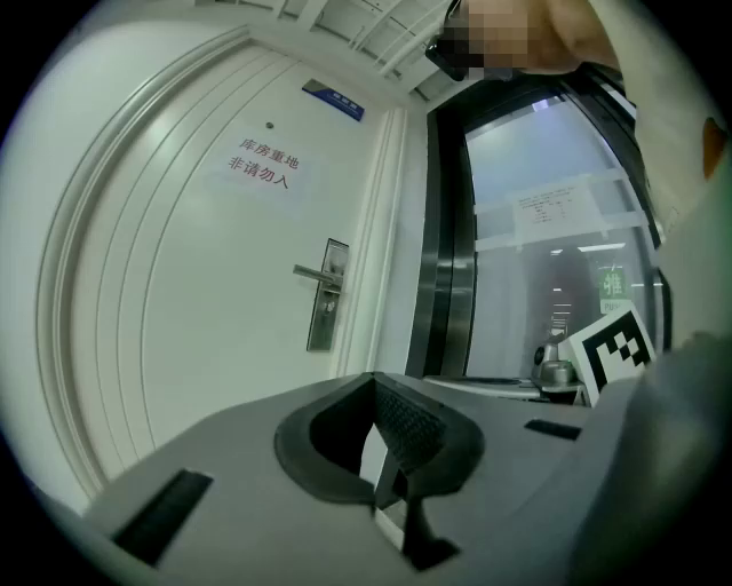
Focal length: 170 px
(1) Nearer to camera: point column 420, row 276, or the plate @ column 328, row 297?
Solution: the plate @ column 328, row 297
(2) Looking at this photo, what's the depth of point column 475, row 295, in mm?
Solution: 606 mm
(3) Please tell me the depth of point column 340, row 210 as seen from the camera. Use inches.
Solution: 20.6 in
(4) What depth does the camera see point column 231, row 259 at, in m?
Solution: 0.353 m
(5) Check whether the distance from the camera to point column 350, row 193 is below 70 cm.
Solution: yes
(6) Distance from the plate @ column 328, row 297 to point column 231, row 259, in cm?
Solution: 27.4 cm
